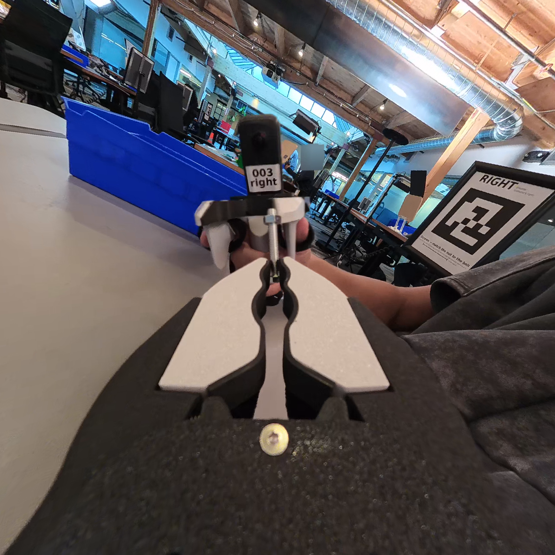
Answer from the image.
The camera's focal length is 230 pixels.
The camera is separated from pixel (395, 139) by 3.27 metres.
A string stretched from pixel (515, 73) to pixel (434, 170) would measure 1.27 metres.
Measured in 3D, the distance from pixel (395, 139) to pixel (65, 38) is 3.72 metres.
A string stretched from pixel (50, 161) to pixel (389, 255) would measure 3.66 metres.
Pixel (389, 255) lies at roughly 3.42 metres from the camera.
